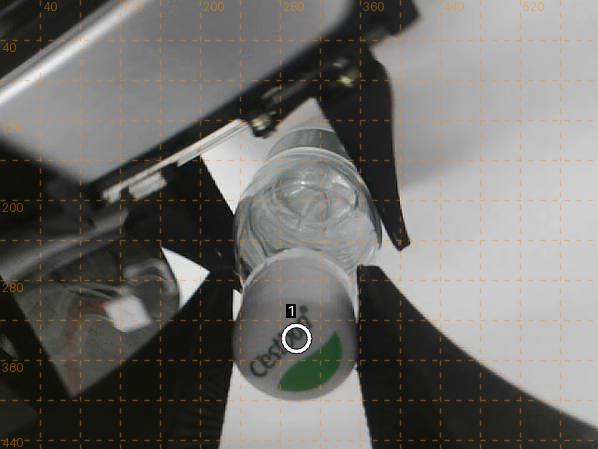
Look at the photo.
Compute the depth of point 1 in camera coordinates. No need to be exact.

4 inches

